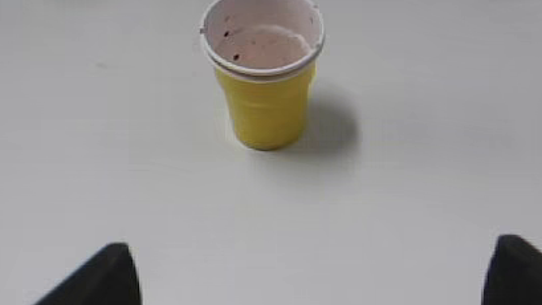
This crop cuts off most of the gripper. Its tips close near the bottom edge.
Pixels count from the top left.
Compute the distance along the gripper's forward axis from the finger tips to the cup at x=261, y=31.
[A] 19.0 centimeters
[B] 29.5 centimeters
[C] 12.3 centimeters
B
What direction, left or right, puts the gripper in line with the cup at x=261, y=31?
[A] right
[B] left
B
